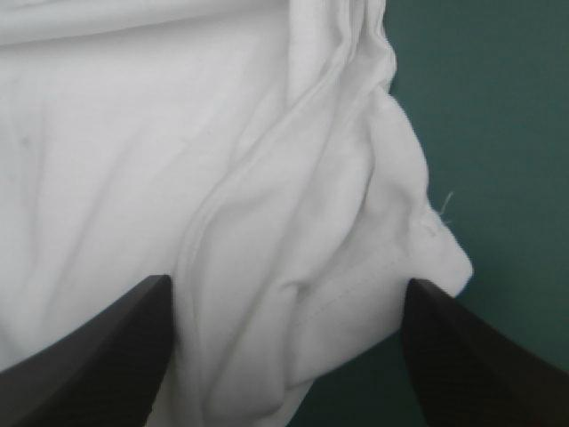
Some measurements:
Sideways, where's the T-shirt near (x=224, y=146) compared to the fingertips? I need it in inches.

1 in to the left

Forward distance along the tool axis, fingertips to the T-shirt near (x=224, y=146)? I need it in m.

0.05 m

